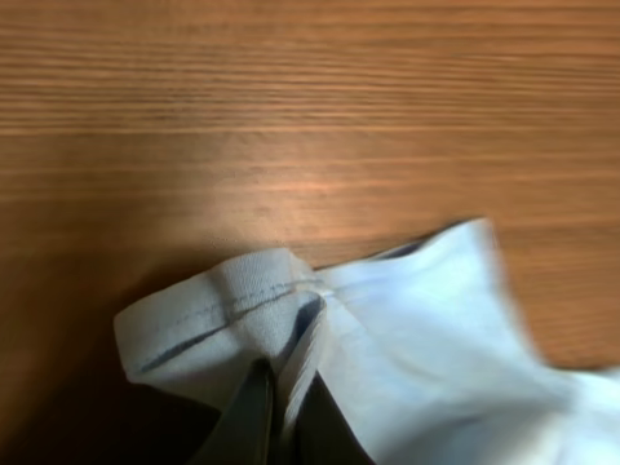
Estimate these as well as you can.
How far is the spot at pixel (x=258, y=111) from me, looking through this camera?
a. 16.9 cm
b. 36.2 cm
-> a
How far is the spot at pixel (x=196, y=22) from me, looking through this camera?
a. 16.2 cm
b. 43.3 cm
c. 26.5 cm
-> a
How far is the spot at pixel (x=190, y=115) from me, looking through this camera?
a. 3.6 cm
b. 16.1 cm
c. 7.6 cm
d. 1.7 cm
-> b
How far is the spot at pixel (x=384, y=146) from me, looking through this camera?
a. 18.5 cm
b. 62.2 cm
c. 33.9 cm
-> a
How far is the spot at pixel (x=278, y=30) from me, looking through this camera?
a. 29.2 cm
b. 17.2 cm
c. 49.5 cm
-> b
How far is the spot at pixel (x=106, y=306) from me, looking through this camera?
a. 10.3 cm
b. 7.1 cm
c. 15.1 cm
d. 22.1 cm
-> c
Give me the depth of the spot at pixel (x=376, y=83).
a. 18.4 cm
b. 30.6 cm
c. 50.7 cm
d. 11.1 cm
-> a
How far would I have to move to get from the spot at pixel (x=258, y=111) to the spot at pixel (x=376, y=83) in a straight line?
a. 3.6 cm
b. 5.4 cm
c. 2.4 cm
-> b
